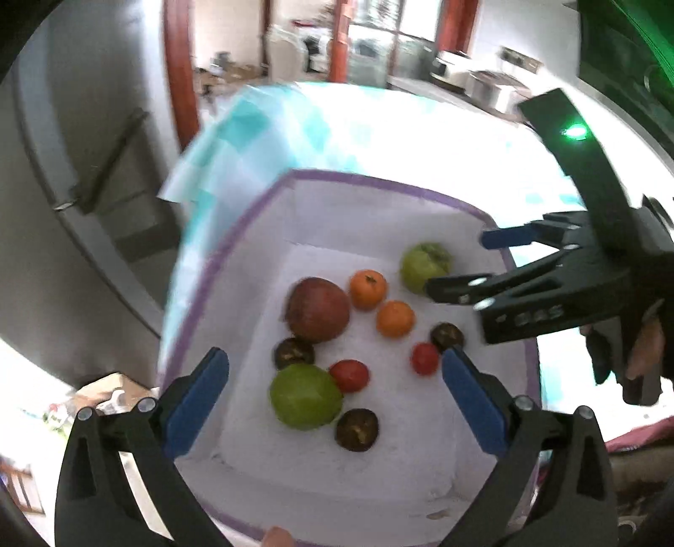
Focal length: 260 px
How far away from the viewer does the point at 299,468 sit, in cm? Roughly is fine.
roughly 20 cm
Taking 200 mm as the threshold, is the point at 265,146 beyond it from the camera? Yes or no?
yes
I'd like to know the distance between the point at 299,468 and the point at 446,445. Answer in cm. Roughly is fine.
roughly 15 cm
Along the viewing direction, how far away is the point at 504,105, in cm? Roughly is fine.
roughly 74 cm
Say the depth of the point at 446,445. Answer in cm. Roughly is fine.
roughly 22 cm
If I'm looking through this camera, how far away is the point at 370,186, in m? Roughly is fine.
roughly 0.29 m
